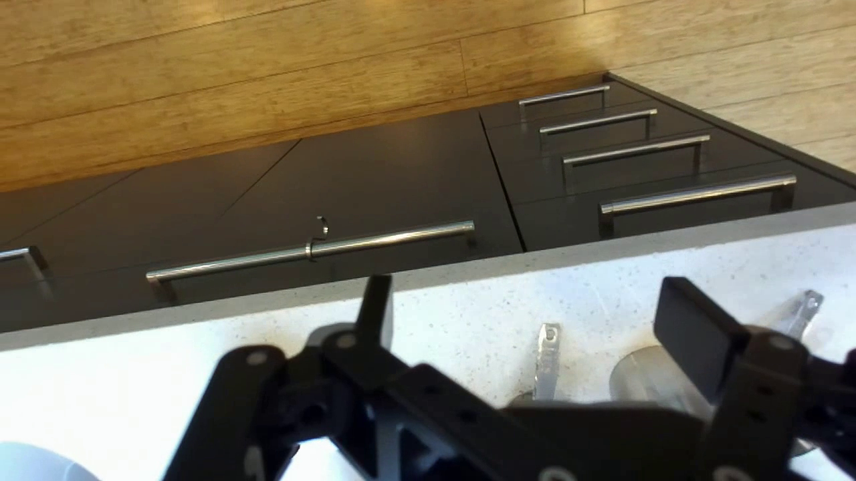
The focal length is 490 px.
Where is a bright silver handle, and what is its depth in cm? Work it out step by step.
Location: (316, 249)
Opposite edges: (151, 285), (473, 221)
Size in pixels = sqrt((473 - 151)**2 + (285 - 221)**2) = 328 px
Actual size ~ 33.2 cm
Distance from the camera = focal length * actual size / size in pixels = 490 * 33.2 / 328 = 49.6 cm
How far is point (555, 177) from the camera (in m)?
0.64
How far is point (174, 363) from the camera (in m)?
0.45
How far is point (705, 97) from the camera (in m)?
1.28
